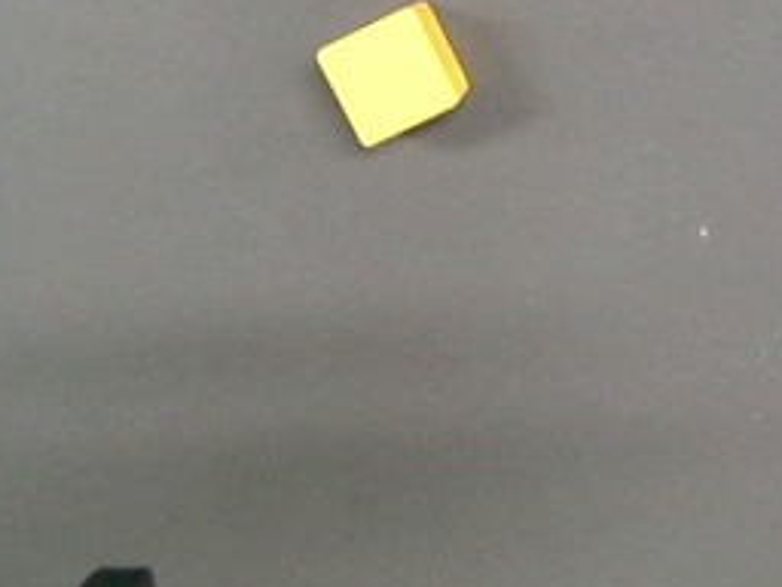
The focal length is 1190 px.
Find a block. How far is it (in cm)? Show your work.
Position in the image: (392, 74)
Edge pixels: (370, 25), (421, 126)
Apparent span = sqrt((421 - 370)^2 + (126 - 25)^2) = 113 px
Physical span ≈ 5.1 cm
Depth = focal length * physical span / apparent span = 1190 * 5.1 / 113 = 53.7 cm
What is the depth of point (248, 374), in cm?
62.4
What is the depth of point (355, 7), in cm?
58.3
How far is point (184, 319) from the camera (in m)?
0.619
